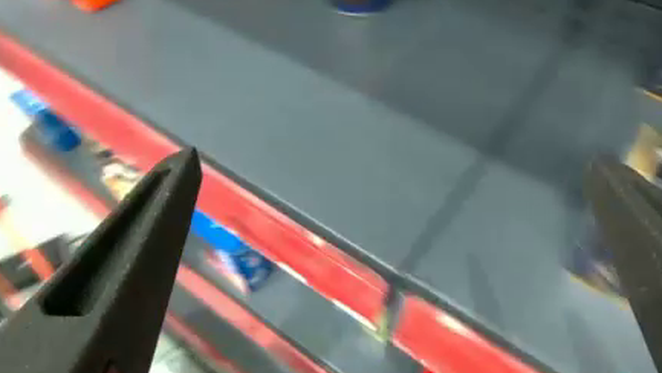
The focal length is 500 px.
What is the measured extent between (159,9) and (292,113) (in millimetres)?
204

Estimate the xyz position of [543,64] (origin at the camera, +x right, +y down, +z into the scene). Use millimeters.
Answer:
(189, -108, 435)

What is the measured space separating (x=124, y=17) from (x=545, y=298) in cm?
46.1

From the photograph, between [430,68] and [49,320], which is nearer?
[49,320]

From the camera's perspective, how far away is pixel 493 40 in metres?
0.456

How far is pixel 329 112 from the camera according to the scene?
41.8 cm

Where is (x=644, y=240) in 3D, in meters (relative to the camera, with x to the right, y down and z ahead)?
(0.062, 0.011, 0.096)

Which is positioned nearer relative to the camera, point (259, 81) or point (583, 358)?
point (583, 358)

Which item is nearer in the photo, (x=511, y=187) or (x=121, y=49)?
(x=511, y=187)

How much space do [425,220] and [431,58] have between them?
0.169 meters

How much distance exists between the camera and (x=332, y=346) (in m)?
0.738

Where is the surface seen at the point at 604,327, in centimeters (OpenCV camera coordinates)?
(16.9, 8.7, 30.0)

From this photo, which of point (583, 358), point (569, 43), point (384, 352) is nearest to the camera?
point (583, 358)

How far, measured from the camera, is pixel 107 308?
0.081 metres

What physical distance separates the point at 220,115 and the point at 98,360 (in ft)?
1.183

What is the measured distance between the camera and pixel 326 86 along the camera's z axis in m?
0.433

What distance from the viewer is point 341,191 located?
1.222 feet

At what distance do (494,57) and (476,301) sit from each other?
23.5 centimetres

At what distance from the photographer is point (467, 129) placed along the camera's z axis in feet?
1.305

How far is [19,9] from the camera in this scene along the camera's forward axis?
533 millimetres

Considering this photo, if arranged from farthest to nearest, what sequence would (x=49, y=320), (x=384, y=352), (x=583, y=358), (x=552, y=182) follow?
(x=384, y=352) → (x=552, y=182) → (x=583, y=358) → (x=49, y=320)

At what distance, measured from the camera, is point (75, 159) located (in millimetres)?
970

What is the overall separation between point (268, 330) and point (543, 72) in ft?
1.797
